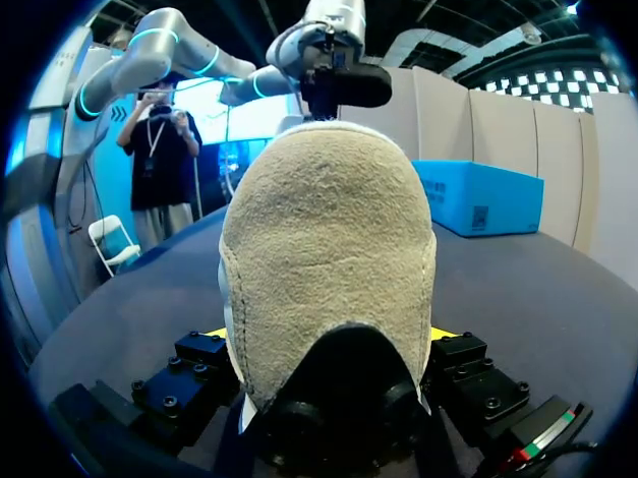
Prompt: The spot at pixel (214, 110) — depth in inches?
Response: 55.4 inches

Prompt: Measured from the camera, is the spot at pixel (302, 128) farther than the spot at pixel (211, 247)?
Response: no

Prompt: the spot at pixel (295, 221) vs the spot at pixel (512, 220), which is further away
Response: the spot at pixel (512, 220)

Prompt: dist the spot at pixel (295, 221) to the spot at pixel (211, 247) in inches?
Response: 13.9 inches

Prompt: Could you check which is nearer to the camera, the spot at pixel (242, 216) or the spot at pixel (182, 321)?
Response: the spot at pixel (242, 216)

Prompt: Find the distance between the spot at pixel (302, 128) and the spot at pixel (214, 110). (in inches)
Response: 75.4 inches

